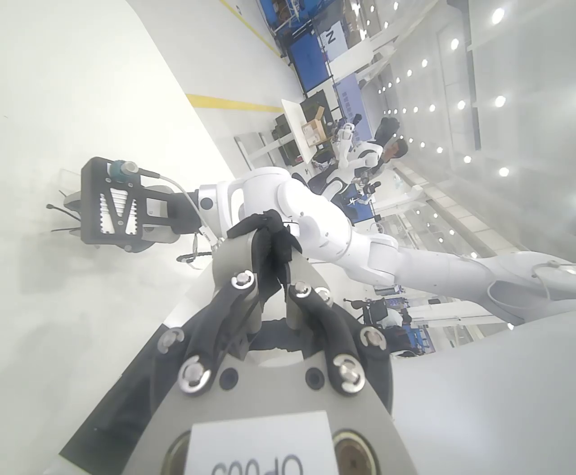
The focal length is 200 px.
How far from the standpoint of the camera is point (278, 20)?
419.6cm

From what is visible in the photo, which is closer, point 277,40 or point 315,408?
point 315,408

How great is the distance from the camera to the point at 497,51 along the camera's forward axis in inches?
141.12

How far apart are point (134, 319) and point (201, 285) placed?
0.139 meters

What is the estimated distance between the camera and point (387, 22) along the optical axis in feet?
15.413

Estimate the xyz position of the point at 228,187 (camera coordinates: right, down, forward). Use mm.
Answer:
(-64, -64, 266)

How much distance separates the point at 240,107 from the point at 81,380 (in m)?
2.655

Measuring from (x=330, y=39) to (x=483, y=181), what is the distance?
15.967ft

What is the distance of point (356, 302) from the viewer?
12.287ft

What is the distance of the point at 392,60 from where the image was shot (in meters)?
5.382

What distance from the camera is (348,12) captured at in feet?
15.012

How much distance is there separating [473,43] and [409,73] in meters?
1.568

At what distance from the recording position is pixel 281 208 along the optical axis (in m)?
0.259

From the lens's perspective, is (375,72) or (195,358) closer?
(195,358)

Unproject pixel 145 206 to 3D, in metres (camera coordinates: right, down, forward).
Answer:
(-0.120, -0.027, 0.183)

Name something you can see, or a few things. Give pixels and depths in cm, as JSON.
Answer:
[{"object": "similar label", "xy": [255, 445], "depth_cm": 4.6}]

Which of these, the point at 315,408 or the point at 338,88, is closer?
the point at 315,408

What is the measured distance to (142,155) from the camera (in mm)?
396
